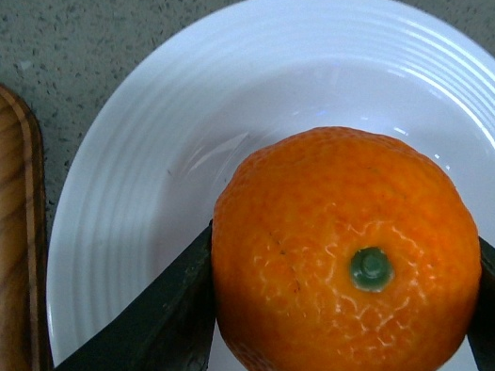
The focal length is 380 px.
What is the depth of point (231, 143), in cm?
14.7
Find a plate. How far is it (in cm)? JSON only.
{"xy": [277, 65], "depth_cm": 15.2}
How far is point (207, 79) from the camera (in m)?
0.140
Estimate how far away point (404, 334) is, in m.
0.072
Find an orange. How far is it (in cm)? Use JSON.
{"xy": [321, 196], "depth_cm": 7.4}
